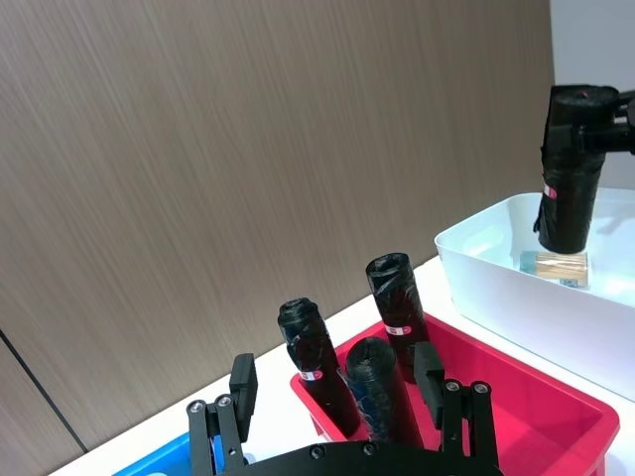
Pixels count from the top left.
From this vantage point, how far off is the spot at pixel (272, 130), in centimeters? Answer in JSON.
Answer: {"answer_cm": 55}
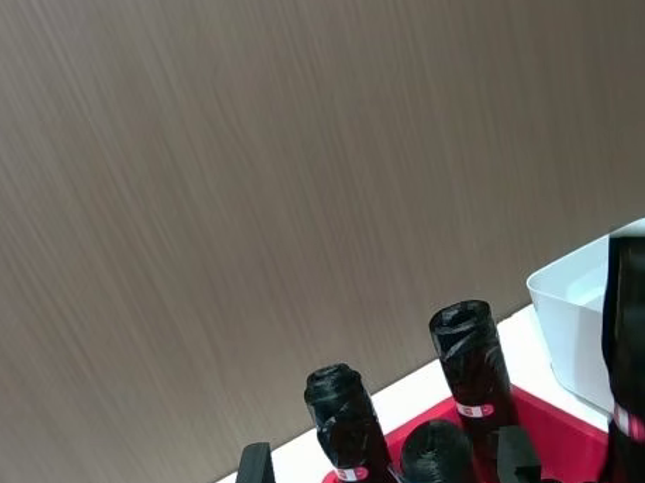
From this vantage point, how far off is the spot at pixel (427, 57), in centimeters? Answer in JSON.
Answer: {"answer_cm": 61}
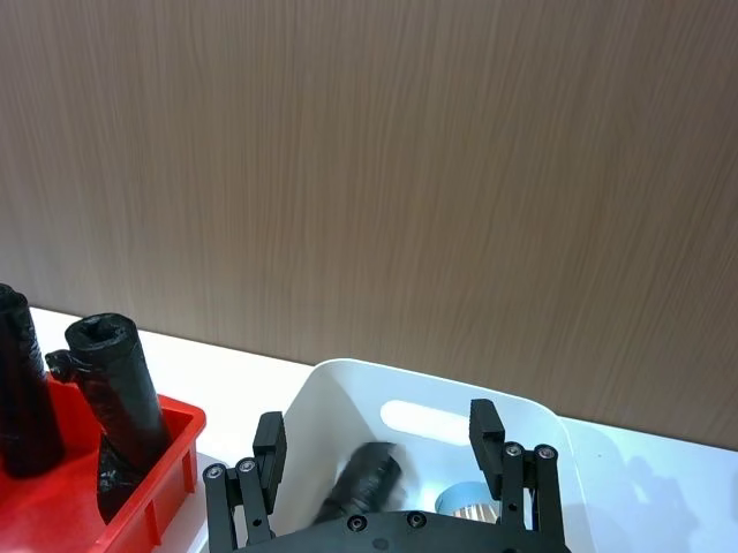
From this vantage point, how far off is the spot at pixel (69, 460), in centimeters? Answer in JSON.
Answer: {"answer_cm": 39}
